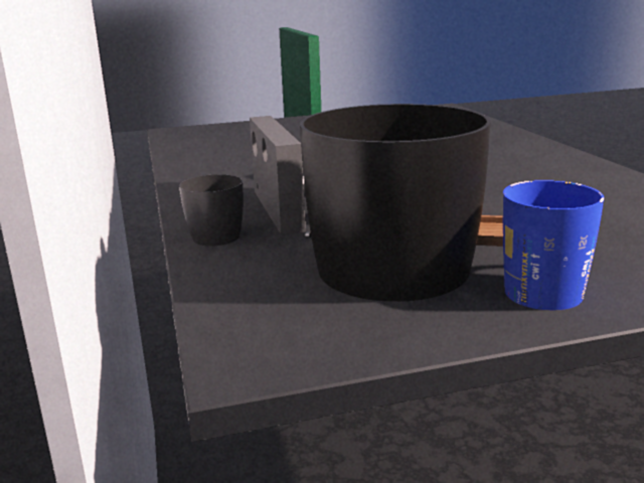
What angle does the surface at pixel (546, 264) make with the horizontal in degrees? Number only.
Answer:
85
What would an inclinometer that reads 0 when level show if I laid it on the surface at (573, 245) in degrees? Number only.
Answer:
86
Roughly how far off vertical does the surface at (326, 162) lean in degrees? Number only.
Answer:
1
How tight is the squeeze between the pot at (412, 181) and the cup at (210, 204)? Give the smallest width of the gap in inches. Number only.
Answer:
4
